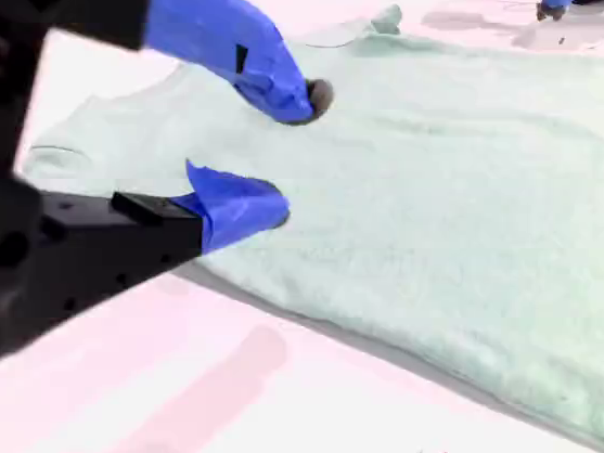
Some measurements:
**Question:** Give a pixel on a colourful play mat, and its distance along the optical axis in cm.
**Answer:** Not visible.

